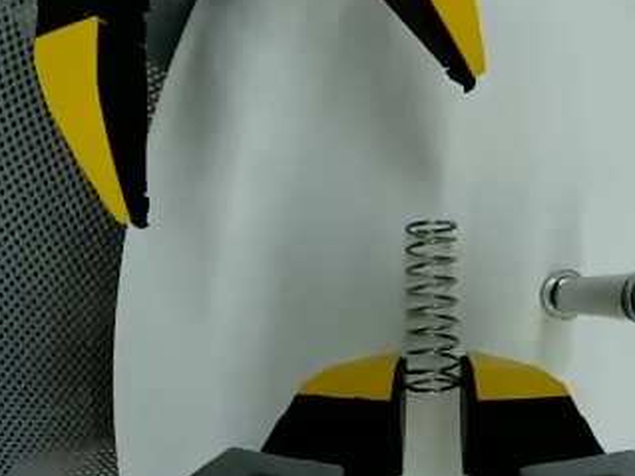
the spring camera distance (millimetres) ... 129
depth at pixel (x=144, y=447) (millimetres) ... 151
bare metal pin pixel ... (x=612, y=293)
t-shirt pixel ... not in this picture
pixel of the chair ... no chair in this image
